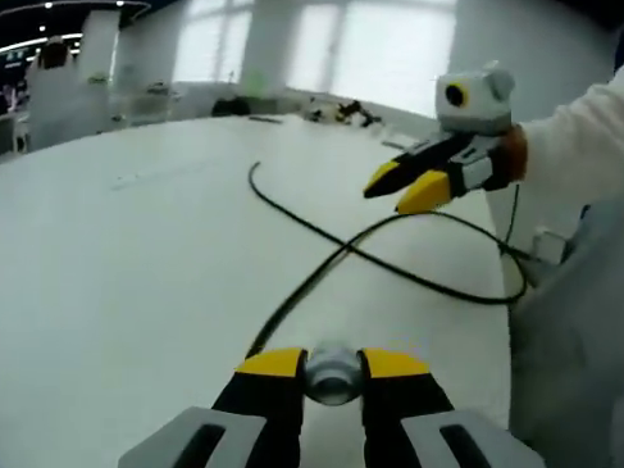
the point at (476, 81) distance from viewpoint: 8 inches
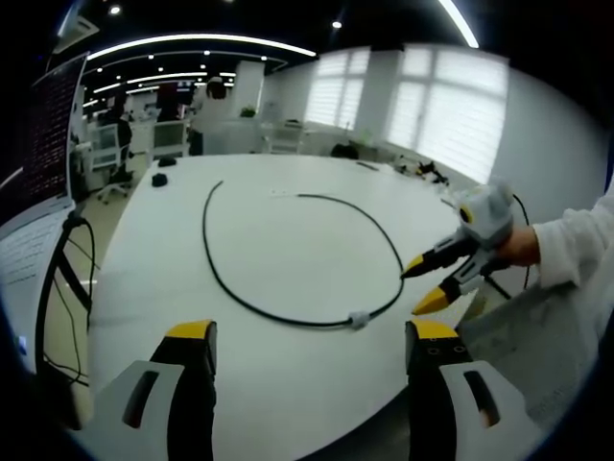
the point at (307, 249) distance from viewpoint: 17 inches
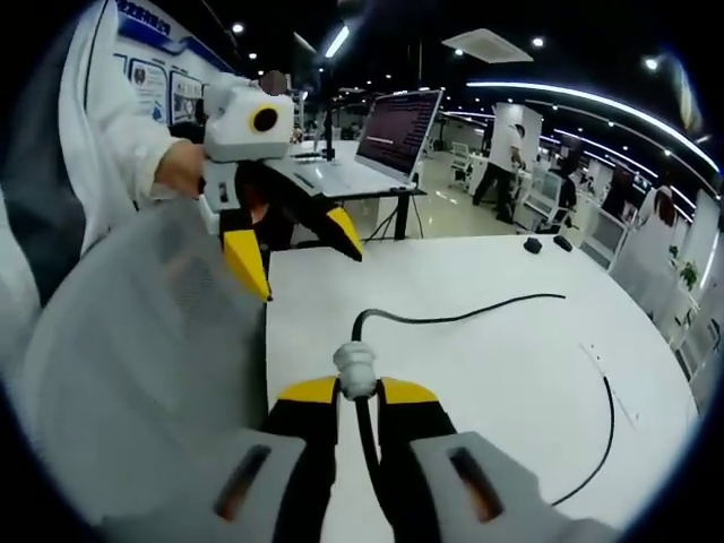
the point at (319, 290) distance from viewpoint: 17 inches
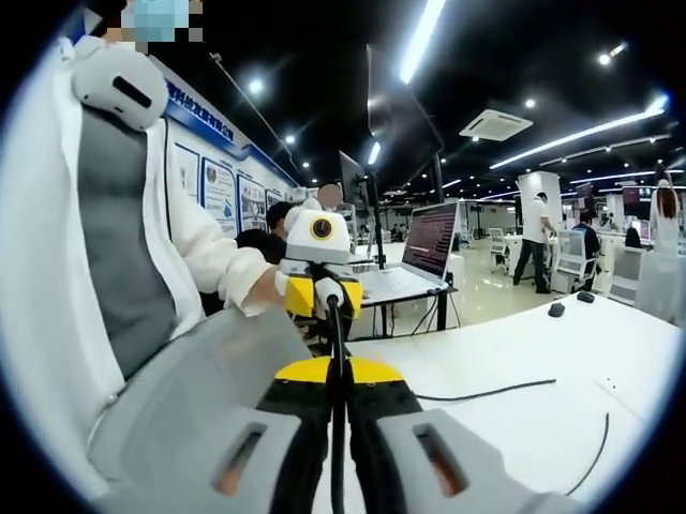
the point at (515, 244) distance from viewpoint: 128 inches
